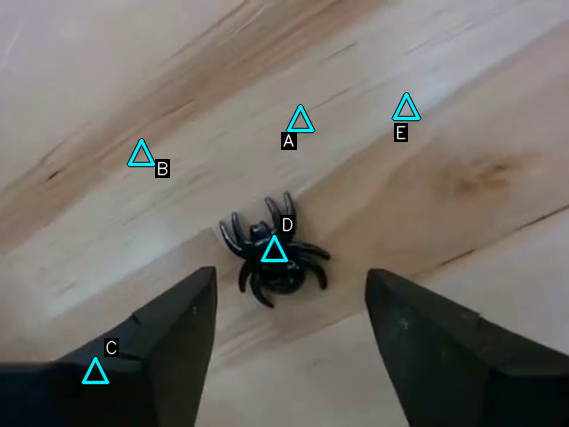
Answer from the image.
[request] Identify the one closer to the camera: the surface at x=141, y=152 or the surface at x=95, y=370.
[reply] surface at x=95, y=370
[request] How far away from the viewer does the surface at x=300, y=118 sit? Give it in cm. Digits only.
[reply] 9.5
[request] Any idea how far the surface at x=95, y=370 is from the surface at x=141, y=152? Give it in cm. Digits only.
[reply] 7.4
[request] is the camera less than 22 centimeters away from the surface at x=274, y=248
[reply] yes
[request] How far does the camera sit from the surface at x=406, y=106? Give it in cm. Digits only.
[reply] 9.2
